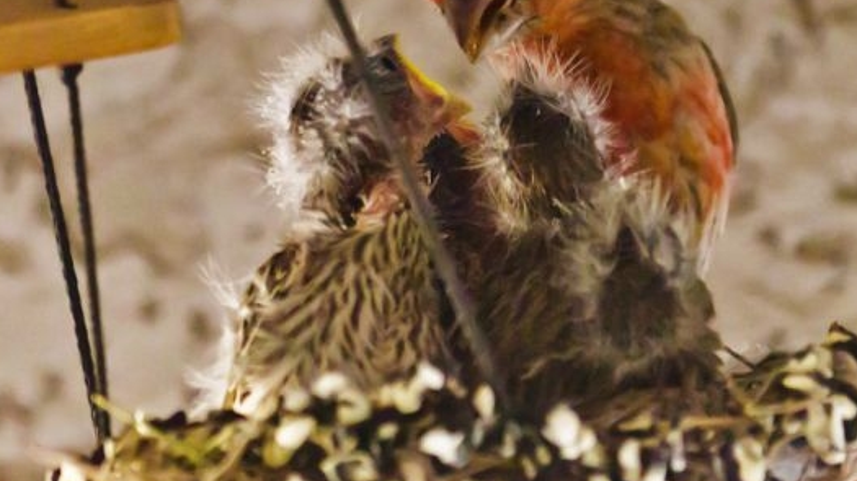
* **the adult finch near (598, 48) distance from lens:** 13.3 inches
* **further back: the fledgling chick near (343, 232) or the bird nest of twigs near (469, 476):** the fledgling chick
